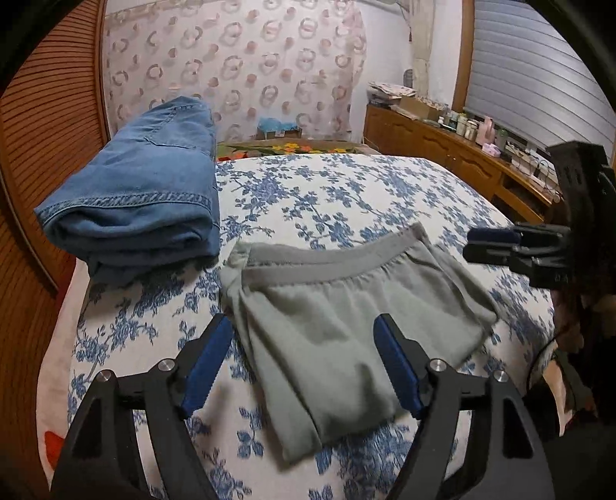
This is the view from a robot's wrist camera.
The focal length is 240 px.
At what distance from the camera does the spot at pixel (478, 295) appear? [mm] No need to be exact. The spot at pixel (478, 295) sits about 163 millimetres away.
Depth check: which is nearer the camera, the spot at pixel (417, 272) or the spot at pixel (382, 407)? Should be the spot at pixel (382, 407).
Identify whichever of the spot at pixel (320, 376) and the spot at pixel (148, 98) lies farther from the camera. The spot at pixel (148, 98) lies farther out.
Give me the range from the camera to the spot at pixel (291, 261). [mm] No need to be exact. Roughly 163 millimetres from the viewpoint.
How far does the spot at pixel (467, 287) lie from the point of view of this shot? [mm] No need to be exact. Estimated at 170 millimetres.
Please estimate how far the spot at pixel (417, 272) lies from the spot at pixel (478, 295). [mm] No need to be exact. It comes to 63 millimetres.
